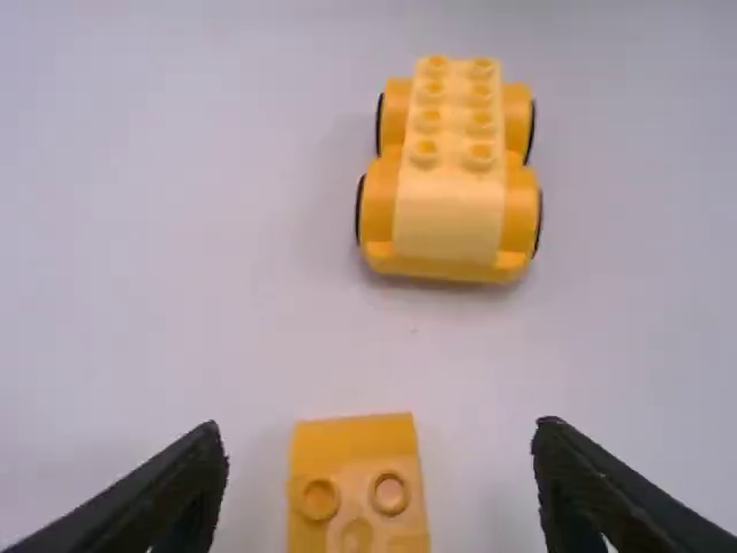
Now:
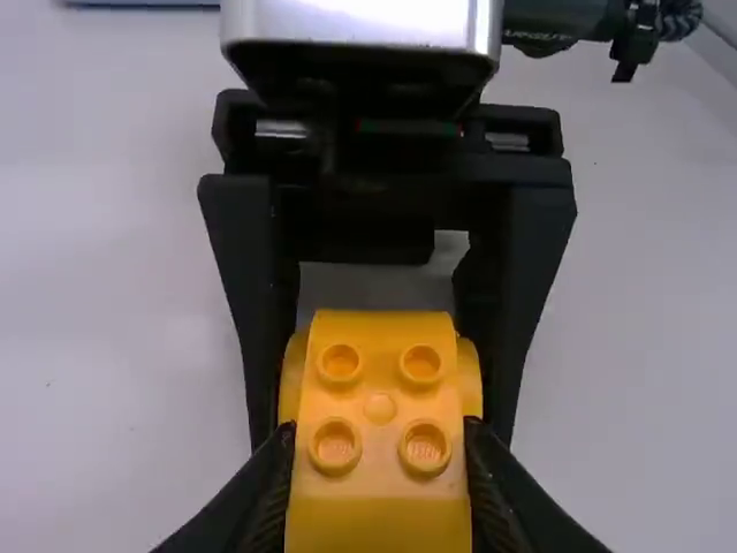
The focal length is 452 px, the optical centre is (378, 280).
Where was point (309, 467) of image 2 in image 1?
moved
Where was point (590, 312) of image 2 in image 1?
[656, 121]
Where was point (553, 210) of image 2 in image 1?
moved
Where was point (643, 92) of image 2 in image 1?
out of view
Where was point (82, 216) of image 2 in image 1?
[238, 50]
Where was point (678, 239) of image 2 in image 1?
out of view
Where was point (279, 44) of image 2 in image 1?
moved
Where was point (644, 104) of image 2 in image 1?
out of view
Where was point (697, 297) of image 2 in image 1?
out of view
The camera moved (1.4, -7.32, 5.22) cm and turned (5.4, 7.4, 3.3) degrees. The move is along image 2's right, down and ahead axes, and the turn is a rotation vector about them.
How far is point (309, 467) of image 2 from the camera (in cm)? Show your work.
Match in image 1: it moved, so can't triangulate
Depth by eye ~ 8.1 cm
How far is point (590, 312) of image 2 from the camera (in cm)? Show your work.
Match in image 1: (656, 121)
Lens distortion: small
Without the rotation = (656, 121) rotated by (-5.4, -7.4, -3.3) degrees = (567, 163)
Parallax in y = 163 - 312 = -149 px
Pixels from centre = 163 - 280 = -117 px
Depth = (focal length * move down - pixels from centre * move ahead) / parallax = (452 * (-7.32) - (-117) * 5.22) / (-149) = (-3308.64 - (-610.74)) / (-149) = -2697.9 / (-149) = 18.1 cm
